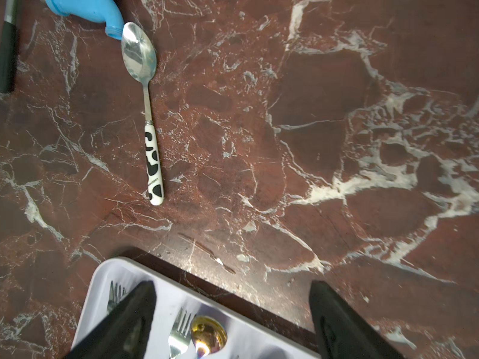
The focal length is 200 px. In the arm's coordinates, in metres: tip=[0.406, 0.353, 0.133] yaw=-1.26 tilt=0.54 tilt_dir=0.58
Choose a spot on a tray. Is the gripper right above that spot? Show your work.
Tray: pixel (252, 342)
Spot straight below the gripper: (249, 235)
Error right in the image ≈ 0.003 m
Error up in the image ≈ -0.101 m
Image right, in the arm's axes = (cos(yaw), sin(yaw)) = (cos(-1.26), sin(-1.26)) = (0.306, -0.952)
Image up, in the arm's axes = (-sin(yaw), cos(yaw)) = (0.952, 0.306)
Move = error right × image right + error up × image up = 0.003 × (0.306, -0.952) + (-0.101) × (0.952, 0.306) = (-0.095, -0.034) m
Target = tip + move = (0.406, 0.353) + (-0.095, -0.034) = (0.311, 0.319) m
Length of the move = √((-0.095)² + (-0.034)²) = 0.101 m
Lined up (within 0.02 m)? 0.101 ≥ 0.02, so no
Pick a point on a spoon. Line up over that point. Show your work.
Spoon: pixel (138, 53)
Spot straight below the gripper: (249, 235)
Error right in the image ≈ -0.116 m
Error up in the image ≈ 0.178 m
Image right, in the arm's axes = (cos(yaw), sin(yaw)) = (cos(-1.26), sin(-1.26)) = (0.306, -0.952)
Image up, in the arm's axes = (-sin(yaw), cos(yaw)) = (0.952, 0.306)
Move = error right × image right + error up × image up = -0.116 × (0.306, -0.952) + 0.178 × (0.952, 0.306) = (0.134, 0.165) m
Target = tip + move = (0.406, 0.353) + (0.134, 0.165) = (0.540, 0.518) m
Length of the move = √(0.134² + 0.165²) = 0.213 m
Lined up to begin with (within 0.02 m)? 0.213 ≥ 0.02, so no
